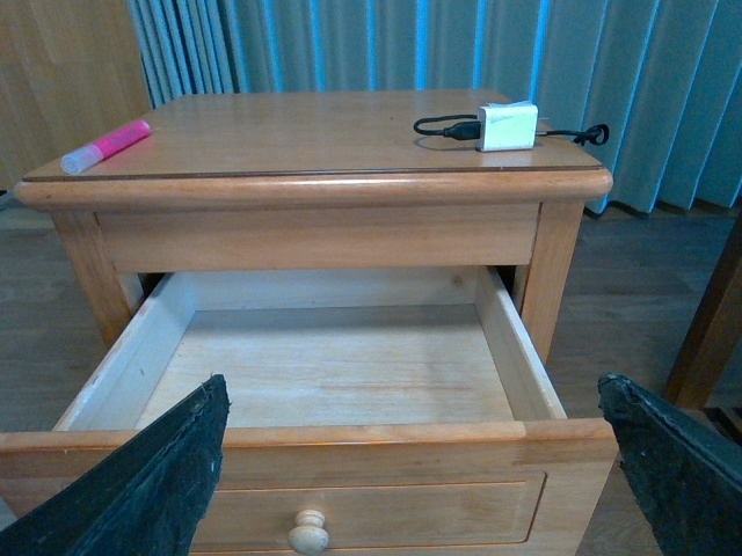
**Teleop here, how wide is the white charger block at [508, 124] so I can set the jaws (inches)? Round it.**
~2 in

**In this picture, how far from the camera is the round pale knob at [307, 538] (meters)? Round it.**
~0.28 m

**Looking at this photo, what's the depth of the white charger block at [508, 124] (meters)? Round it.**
~0.40 m

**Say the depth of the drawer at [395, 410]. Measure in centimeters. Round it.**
~42 cm

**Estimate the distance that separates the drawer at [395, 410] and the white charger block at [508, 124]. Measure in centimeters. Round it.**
~27 cm

